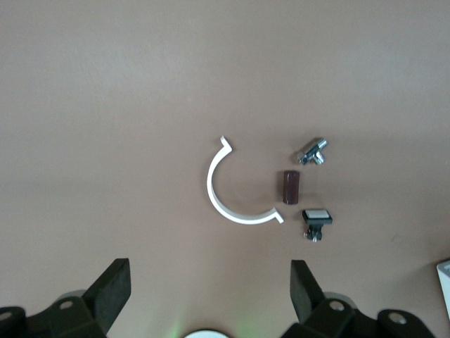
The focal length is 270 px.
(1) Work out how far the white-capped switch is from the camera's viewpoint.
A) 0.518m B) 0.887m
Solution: A
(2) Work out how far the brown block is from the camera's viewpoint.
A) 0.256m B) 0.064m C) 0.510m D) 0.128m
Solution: C
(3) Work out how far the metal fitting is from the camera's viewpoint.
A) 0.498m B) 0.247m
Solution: A
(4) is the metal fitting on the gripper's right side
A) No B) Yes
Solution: B
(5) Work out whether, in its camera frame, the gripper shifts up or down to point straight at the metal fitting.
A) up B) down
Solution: A
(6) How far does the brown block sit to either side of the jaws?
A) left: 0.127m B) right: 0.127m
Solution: B
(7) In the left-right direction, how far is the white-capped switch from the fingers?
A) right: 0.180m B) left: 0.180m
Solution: A
